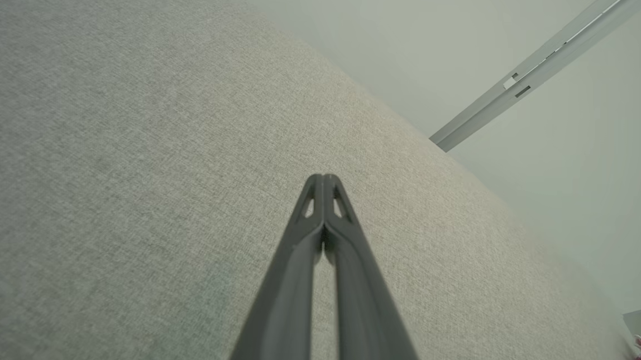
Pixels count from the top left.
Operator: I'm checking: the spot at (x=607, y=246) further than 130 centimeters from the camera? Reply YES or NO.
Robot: NO
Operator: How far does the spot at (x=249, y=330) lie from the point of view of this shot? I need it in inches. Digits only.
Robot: 2.1
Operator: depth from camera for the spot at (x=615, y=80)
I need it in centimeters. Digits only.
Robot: 55.6
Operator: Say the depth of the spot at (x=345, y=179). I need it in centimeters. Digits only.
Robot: 23.7
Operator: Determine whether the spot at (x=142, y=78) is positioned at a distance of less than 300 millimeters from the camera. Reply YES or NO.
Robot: YES
